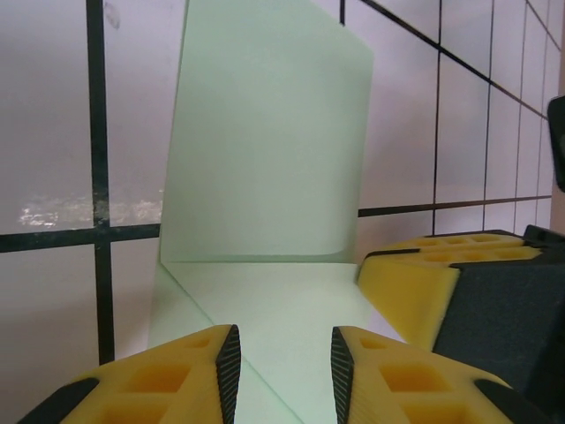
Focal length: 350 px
| closest to lens, point <434, 53> or point <202, 61> | point <202, 61> |
| distant one of point <162, 239>, point <159, 355> | point <162, 239> |
| point <52, 176> depth (centimetres) | 8.2 |
| more remote of point <159, 206> and point <31, 51> | point <159, 206> |
